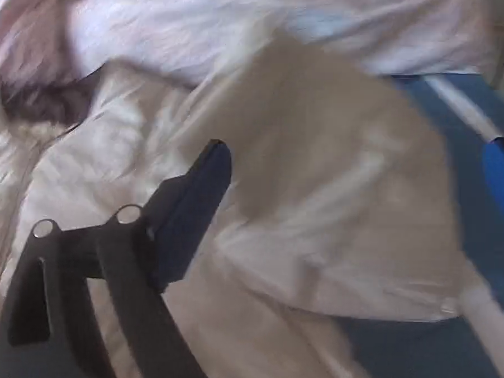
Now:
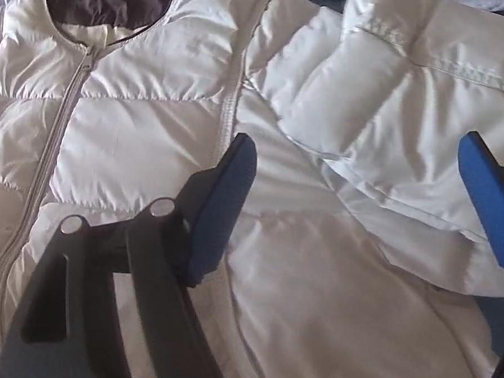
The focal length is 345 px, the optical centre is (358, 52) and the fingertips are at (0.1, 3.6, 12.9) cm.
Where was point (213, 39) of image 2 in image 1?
[126, 131]
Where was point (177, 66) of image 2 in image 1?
[102, 154]
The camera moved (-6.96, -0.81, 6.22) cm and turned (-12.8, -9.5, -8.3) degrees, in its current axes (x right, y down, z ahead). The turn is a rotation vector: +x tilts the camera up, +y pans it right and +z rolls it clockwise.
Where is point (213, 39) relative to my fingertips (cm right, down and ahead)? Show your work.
Same point in image 1: (126, 131)
Lens distortion: too large to triangulate
Estimated depth: about 25.6 cm
Right of the camera: about -11.5 cm
Down from the camera: about -1.1 cm
Offset = (right, down, depth) - fingertips = (-11.5, -1.1, 25.6) - (0.1, 3.6, 12.9) = (-11.6, -4.7, 12.7) cm
Between the fingers? no
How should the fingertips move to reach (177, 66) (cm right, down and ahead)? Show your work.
Same point in image 1: (102, 154)
Lens distortion: too large to triangulate
Estimated depth: about 23.8 cm
Right of the camera: about -13.8 cm
Down from the camera: about 1.0 cm
Offset = (right, down, depth) - fingertips = (-13.8, 1.0, 23.8) - (0.1, 3.6, 12.9) = (-13.9, -2.6, 10.9) cm
Between the fingers? no
